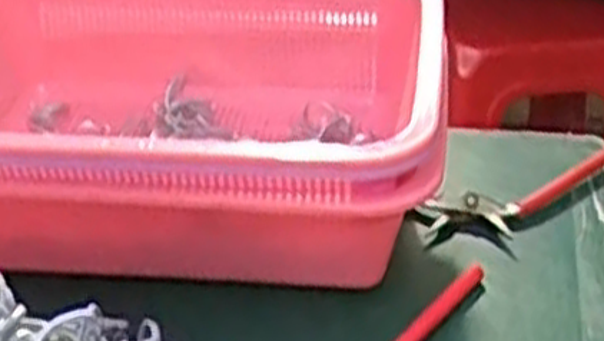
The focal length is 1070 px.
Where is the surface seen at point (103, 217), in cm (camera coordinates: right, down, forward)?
(-8.9, 2.1, 48.4)

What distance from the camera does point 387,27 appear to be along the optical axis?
57.2cm

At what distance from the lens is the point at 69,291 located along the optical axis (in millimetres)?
520

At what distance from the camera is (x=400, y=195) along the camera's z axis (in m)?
0.466

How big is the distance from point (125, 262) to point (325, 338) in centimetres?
10.4

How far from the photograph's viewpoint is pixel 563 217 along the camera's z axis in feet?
1.860

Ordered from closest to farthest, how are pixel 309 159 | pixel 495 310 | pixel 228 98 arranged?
pixel 309 159 → pixel 495 310 → pixel 228 98

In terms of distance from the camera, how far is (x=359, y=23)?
0.593m

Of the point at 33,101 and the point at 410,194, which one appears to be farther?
the point at 33,101

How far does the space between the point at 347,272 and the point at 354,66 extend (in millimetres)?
150

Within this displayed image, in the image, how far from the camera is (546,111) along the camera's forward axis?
1.619 metres

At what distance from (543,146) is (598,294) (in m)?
0.137

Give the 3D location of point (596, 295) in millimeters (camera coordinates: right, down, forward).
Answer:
(140, 60, 502)

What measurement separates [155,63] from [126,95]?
0.087ft

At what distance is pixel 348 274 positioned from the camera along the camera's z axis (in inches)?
19.57

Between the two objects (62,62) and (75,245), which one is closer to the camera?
(75,245)

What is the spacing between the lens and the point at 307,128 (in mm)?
572

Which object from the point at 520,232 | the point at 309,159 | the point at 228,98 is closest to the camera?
the point at 309,159

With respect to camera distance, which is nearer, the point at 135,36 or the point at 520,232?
the point at 520,232

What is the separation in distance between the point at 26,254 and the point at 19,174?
6.0 centimetres

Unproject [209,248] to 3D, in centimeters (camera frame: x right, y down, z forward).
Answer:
(-4.3, 3.6, 49.6)

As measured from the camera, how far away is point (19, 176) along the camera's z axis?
1.558 ft

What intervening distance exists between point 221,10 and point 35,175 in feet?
0.572
